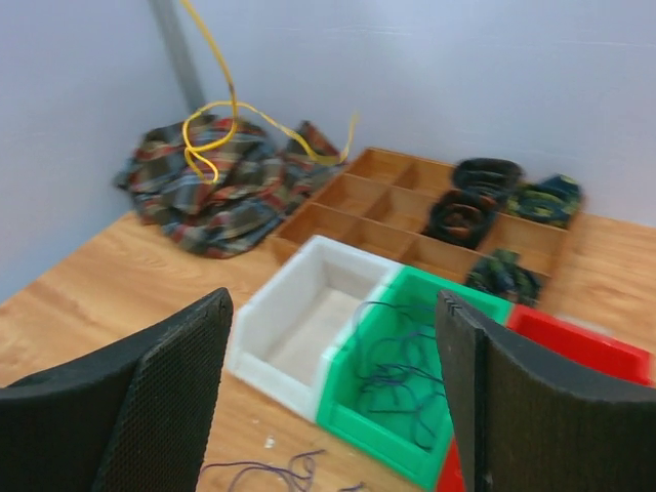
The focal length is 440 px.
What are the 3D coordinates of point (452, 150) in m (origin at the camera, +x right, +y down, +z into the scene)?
(0.193, -0.148, 0.669)

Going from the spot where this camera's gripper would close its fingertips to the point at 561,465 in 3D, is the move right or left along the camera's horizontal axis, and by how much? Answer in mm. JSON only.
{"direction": "right", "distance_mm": 31}

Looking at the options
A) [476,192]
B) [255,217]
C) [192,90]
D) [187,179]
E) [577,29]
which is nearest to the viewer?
[577,29]

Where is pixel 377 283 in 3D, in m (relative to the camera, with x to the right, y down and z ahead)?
(0.058, 0.043, 0.509)

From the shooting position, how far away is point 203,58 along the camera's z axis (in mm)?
826

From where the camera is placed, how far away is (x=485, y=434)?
93 millimetres

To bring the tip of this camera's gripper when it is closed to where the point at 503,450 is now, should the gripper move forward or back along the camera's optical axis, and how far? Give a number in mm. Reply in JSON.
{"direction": "back", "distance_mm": 67}

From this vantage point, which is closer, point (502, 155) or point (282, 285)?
point (282, 285)

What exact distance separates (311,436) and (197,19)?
27.70 inches

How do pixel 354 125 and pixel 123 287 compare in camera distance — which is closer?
pixel 123 287

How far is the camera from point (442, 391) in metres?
0.44

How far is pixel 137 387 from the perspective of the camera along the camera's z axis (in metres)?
0.09

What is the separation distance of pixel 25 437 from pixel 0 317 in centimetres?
71.5

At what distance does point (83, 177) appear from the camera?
75.8cm

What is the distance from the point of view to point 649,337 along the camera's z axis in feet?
1.49

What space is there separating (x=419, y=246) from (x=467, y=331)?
1.529 feet

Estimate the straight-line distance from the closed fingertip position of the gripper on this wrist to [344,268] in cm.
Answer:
38.1

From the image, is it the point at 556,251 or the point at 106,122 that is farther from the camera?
the point at 106,122

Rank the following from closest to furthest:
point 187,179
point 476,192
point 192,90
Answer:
point 476,192
point 187,179
point 192,90

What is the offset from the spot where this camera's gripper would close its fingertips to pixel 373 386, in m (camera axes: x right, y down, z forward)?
(0.046, 0.128, 0.307)

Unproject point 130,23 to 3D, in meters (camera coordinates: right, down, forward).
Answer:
(-0.332, -0.377, 0.755)

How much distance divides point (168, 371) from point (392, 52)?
62.1 centimetres

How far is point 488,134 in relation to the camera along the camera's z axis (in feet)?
2.05

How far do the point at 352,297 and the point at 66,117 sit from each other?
53.9 centimetres

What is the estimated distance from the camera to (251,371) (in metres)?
0.45

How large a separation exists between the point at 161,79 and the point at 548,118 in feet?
2.21

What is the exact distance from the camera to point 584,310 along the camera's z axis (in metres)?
0.49
